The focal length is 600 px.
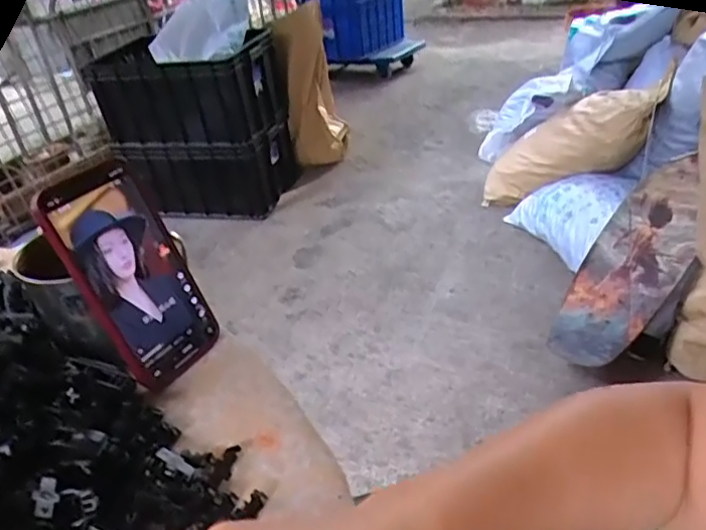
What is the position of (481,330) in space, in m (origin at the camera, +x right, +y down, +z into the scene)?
(0.313, 0.160, 1.448)

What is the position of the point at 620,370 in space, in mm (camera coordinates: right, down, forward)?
(610, 240, 1360)

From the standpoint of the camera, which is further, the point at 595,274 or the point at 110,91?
the point at 110,91

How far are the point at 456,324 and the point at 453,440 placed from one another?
31.0 centimetres

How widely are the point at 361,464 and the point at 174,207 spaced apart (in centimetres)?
96.8

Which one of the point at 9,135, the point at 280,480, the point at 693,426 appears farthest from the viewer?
the point at 9,135

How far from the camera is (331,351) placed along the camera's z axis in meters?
1.414

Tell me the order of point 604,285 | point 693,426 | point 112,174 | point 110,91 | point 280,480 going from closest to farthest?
point 693,426 < point 280,480 < point 112,174 < point 604,285 < point 110,91

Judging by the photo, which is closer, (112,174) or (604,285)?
(112,174)

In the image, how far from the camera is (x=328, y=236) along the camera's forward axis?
65.52 inches

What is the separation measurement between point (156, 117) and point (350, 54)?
56.0cm

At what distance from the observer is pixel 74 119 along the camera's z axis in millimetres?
1859

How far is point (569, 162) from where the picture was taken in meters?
1.640

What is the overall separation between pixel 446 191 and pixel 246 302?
62.6 centimetres

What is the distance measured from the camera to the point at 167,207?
5.856ft

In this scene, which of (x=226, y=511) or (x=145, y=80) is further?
(x=145, y=80)

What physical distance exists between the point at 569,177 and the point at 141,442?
153.1cm

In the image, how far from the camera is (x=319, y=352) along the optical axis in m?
1.414

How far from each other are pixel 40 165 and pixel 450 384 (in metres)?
1.421

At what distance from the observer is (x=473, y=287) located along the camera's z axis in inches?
60.16

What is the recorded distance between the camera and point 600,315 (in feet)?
4.566

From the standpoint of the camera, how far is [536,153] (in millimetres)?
1531

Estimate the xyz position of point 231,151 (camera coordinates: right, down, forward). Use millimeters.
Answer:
(-320, -298, 1570)
